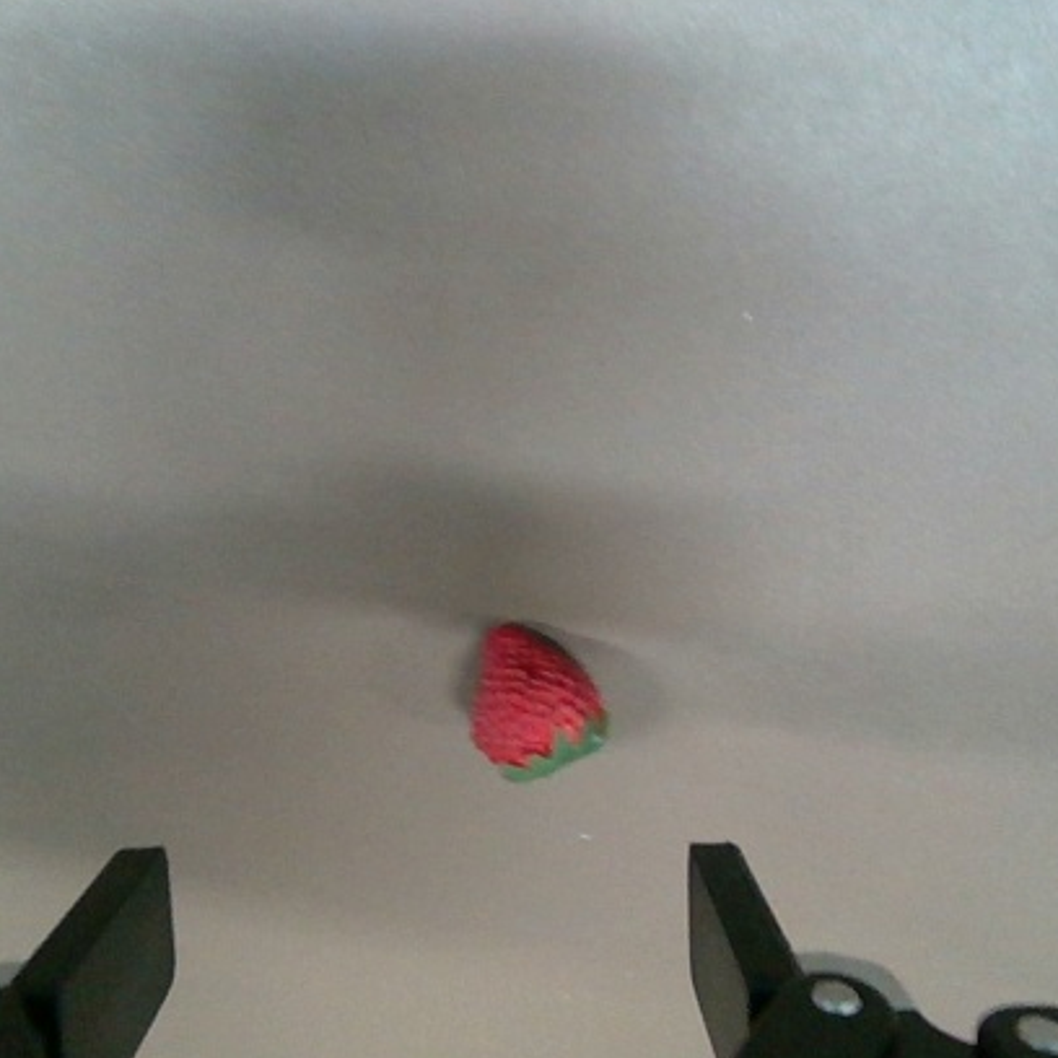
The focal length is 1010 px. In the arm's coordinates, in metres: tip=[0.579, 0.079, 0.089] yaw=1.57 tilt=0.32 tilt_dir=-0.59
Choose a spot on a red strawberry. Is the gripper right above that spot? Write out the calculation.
Red strawberry: at (538, 711)
Spot straight below the gripper: (517, 606)
Error right in the picture ≈ 0.008 m
Error up in the picture ≈ -0.018 m
Picture right, in the arm's axes = (cos(yaw), sin(yaw)) = (cos(1.57), sin(1.57)) = (0.001, 1.000)
Picture up, in the arm's axes = (-sin(yaw), cos(yaw)) = (-1.000, 0.001)
Move = error right × picture right + error up × picture up = 0.008 × (0.001, 1.000) + (-0.018) × (-1.000, 0.001) = (0.018, 0.008) m
New position = tip + move = (0.579, 0.079) + (0.018, 0.008) = (0.597, 0.087) m
Distance to move = √(0.018² + 0.008²) = 0.01970 m
Lined up (within 0.02 m)? 0.01970 < 0.02, so yes
